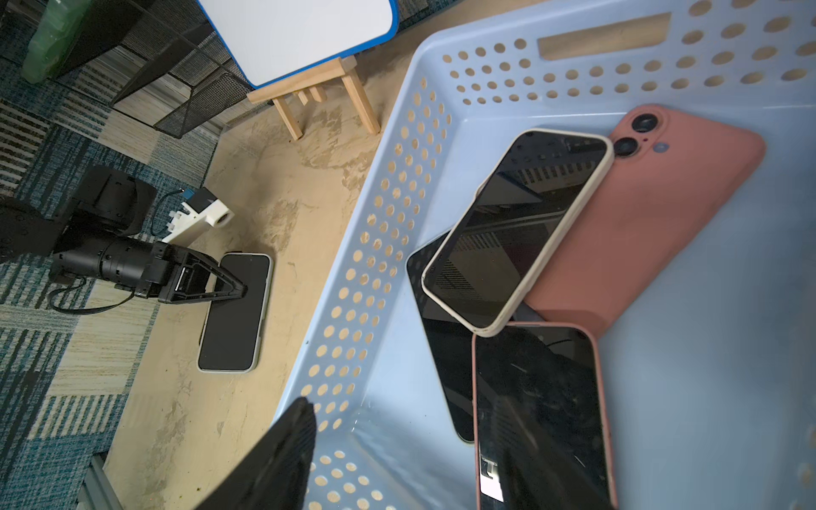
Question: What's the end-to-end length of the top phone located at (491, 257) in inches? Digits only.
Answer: 6.1

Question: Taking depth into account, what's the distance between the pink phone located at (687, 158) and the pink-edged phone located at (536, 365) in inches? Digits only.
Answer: 6.0

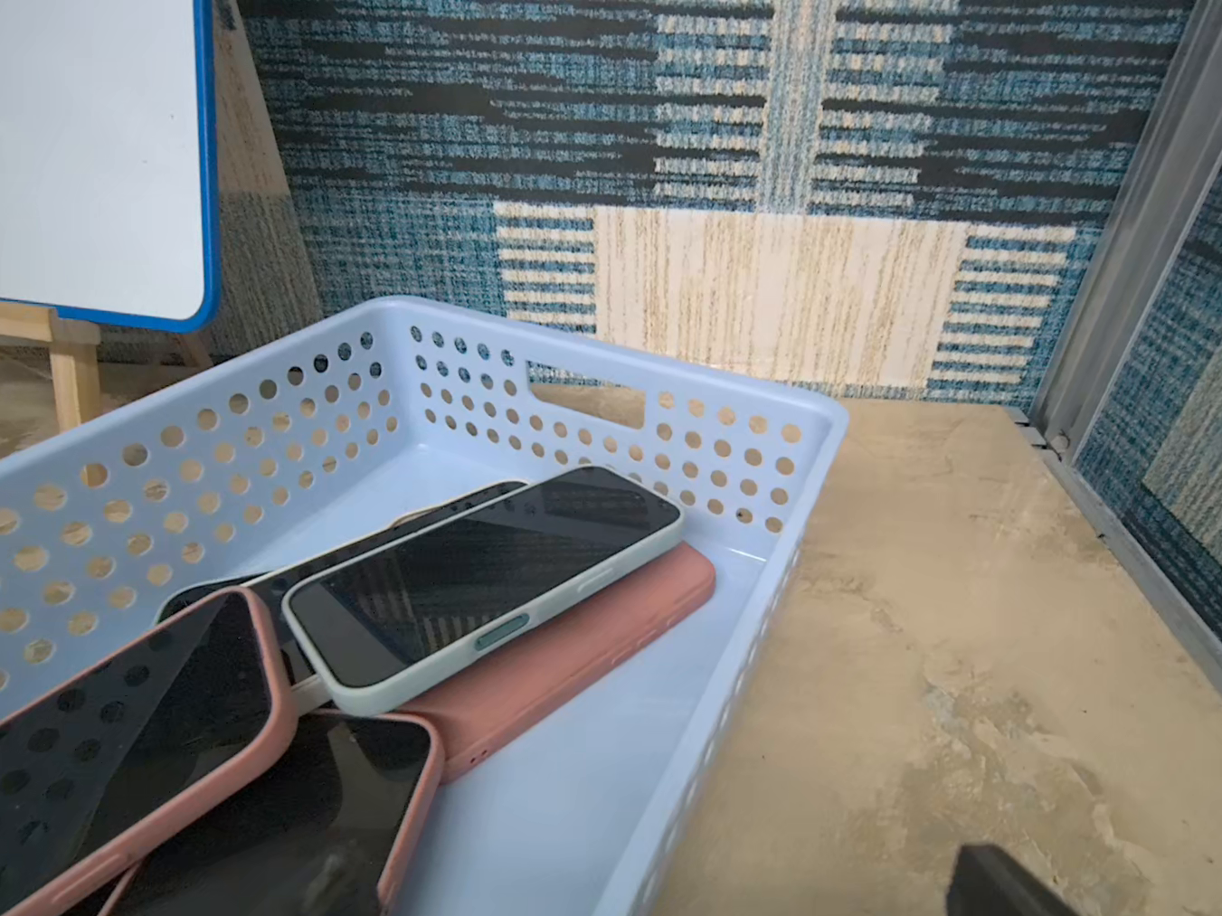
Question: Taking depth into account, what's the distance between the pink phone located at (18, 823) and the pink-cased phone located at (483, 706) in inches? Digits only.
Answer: 4.9

